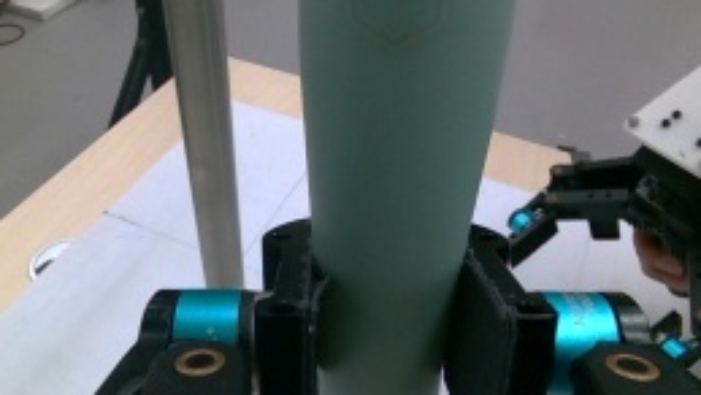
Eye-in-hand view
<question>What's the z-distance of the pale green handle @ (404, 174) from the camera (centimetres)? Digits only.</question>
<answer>7.9</answer>
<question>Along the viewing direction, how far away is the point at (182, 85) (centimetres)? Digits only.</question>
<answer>19.6</answer>
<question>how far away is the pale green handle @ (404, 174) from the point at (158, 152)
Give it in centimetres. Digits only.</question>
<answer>53.6</answer>
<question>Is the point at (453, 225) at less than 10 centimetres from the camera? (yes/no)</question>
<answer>yes</answer>
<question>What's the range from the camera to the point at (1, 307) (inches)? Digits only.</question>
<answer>17.0</answer>
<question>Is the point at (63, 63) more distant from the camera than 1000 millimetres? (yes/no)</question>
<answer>yes</answer>
